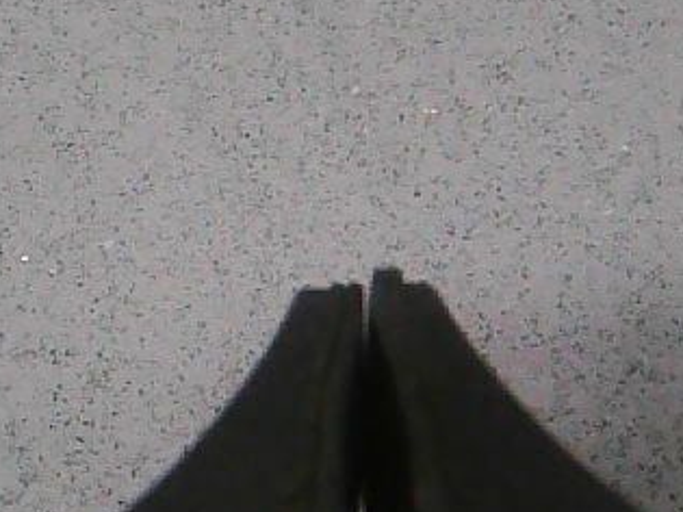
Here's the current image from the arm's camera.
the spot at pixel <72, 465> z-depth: 42.2 cm
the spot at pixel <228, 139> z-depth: 44.5 cm
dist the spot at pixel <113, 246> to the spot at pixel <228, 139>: 6.4 cm
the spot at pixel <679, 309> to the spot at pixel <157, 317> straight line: 19.8 cm
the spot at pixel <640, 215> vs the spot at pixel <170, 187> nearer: the spot at pixel <640, 215>
